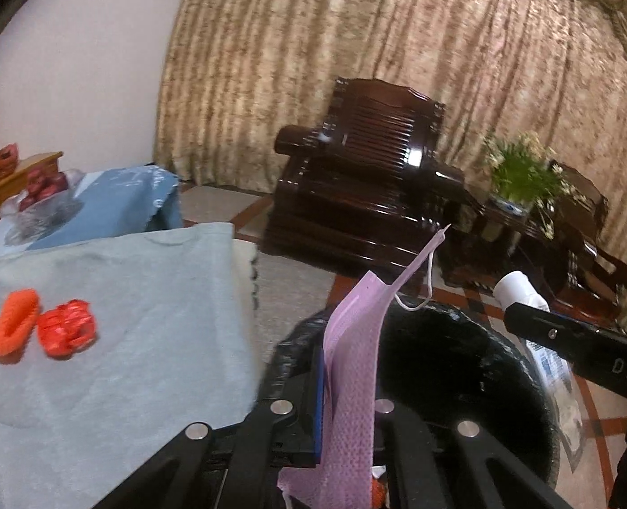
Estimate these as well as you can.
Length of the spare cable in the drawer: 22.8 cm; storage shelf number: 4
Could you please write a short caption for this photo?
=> A gripper holds a pink face mask over a black-lined bin in a room with dark wooden furniture.
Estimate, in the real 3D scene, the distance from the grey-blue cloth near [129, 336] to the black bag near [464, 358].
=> about 0.42 meters
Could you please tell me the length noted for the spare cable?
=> The spare cable is noted as 22.8 cm long.
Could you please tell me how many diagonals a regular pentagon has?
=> A regular pentagon has five diagonals.
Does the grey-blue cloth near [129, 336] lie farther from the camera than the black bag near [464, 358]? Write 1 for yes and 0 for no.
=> 0
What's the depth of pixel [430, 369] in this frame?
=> about 0.34 meters
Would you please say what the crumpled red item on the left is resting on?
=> On the pale grey-blue cloth
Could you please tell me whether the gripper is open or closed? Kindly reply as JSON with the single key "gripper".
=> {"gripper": "closed"}
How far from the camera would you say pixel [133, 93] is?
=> about 1.54 meters
